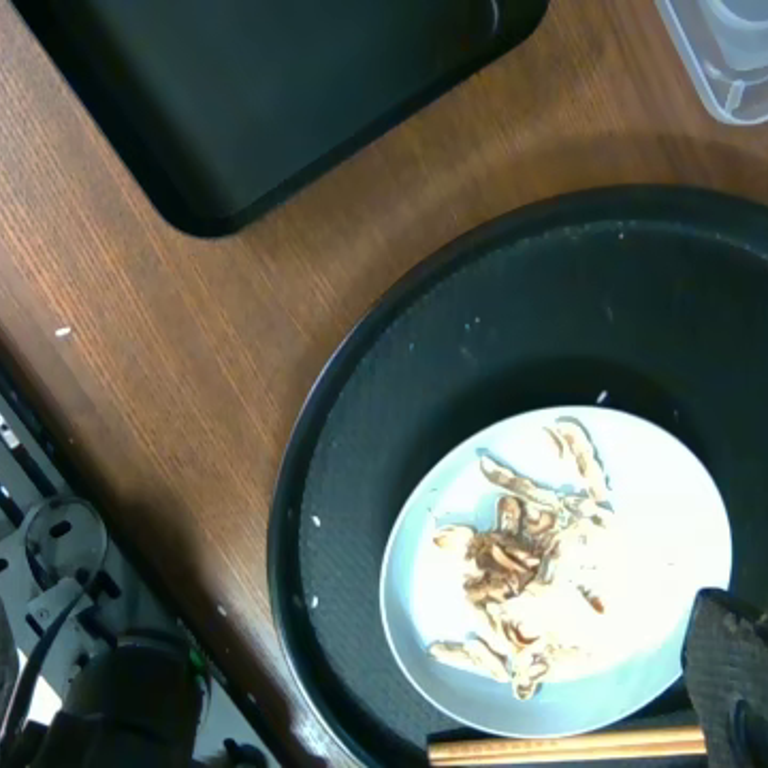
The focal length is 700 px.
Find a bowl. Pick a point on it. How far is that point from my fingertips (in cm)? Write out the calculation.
Where the fingertips would meet: pixel (349, 631), depth ≈ 9.5 cm
Bowl: pixel (668, 519), depth ≈ 37.3 cm
Forward = object depth - fingertip depth = 37.3 - 9.5 = 27.8 cm
Right of the fingertips ≈ 17.0 cm
Down from the fingertips ≈ 3.8 cm
Straight-line distance = √(forward² + right² + down²) = √(27.8² + 17.0² + 3.8²) = 32.8 cm
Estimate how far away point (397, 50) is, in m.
0.32
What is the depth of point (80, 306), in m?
0.33
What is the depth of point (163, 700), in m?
0.29
